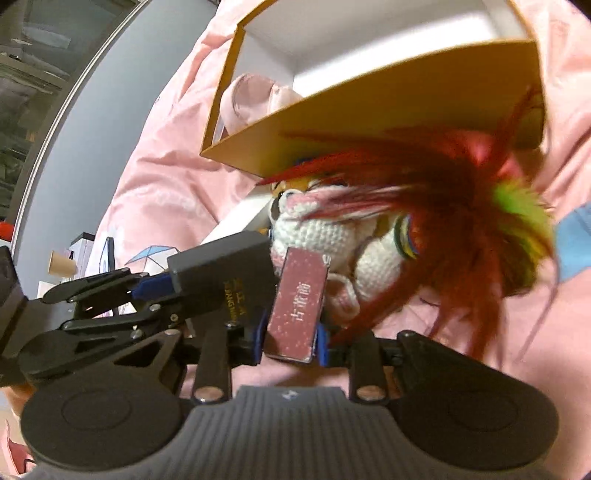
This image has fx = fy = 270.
Question: ok so the small card box at pixel [297, 308] and the spot at [95, 60], which one is further away from the camera in this shot
Answer: Of the small card box at pixel [297, 308] and the spot at [95, 60], the one sitting further away is the spot at [95, 60].

Question: camera distance: the spot at [163, 194] less than the spot at [223, 313]? True or false?
Answer: false

Question: Give the depth of the spot at [442, 34] relative to the camera. A rough figure will do.
Answer: The z-distance from the camera to the spot at [442, 34] is 19 centimeters.

